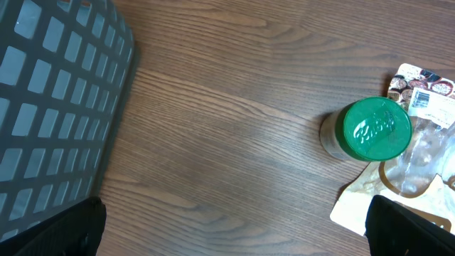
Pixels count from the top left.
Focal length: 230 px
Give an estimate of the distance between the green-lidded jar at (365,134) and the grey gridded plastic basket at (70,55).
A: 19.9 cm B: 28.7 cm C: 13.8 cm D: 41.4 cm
B

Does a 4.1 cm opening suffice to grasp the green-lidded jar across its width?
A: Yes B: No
B

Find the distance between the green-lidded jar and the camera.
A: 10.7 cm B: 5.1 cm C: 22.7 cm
C

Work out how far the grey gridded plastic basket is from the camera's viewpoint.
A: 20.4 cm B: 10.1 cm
A

